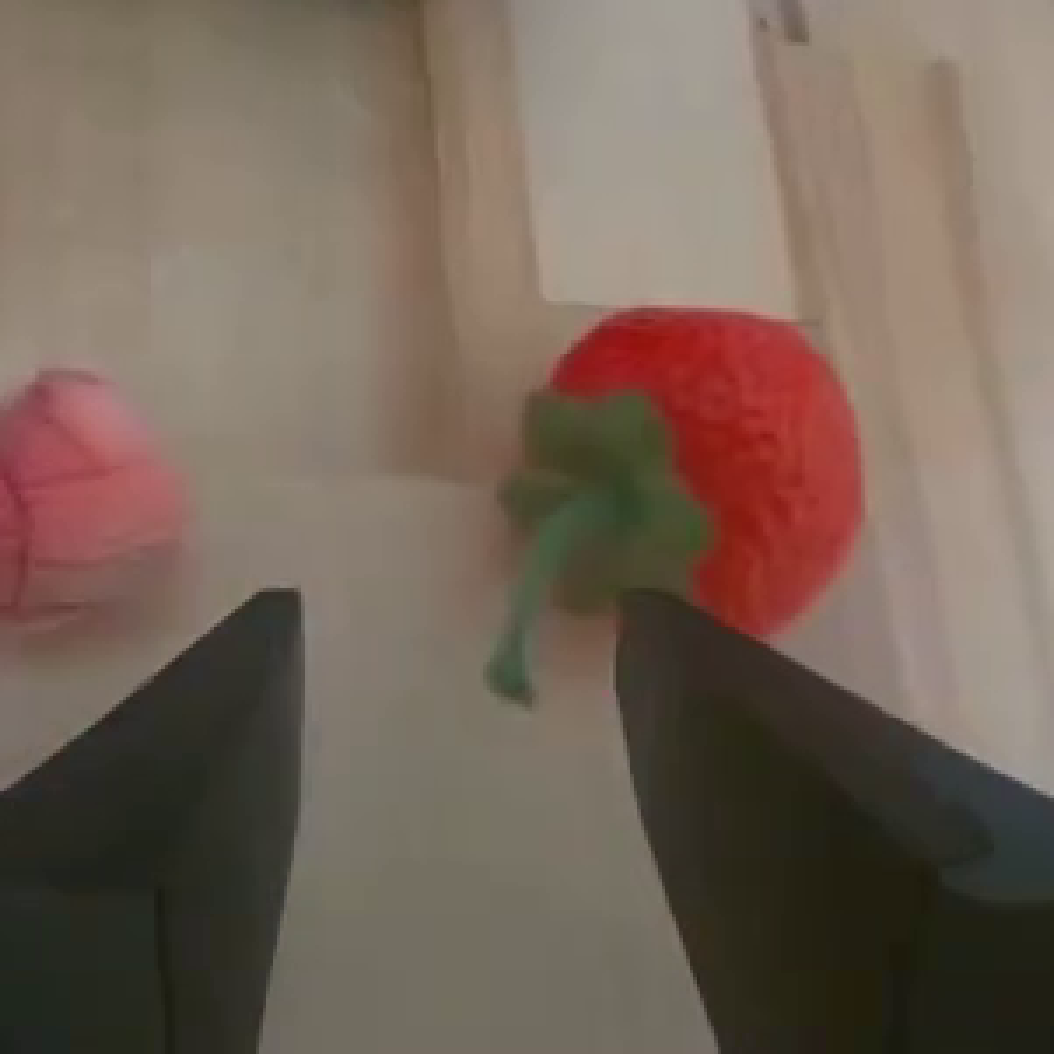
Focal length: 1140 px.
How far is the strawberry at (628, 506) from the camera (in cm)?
13.1
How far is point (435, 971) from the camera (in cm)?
12.4
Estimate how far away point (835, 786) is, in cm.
6.8
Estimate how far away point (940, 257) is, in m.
0.178
